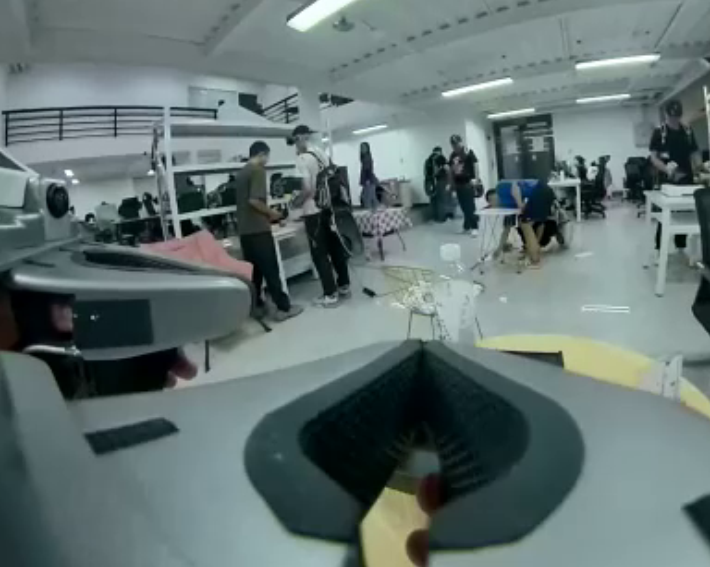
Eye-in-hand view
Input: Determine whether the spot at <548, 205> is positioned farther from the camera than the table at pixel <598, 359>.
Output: yes
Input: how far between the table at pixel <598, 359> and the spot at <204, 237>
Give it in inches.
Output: They're about 111.5 inches apart.
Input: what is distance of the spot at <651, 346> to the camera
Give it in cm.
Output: It's roughly 117.1 centimeters from the lens.
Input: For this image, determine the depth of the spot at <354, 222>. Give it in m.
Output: That's 2.554 meters.
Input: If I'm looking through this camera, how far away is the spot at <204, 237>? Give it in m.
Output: Close to 2.507 meters.
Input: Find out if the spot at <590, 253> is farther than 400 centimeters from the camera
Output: no
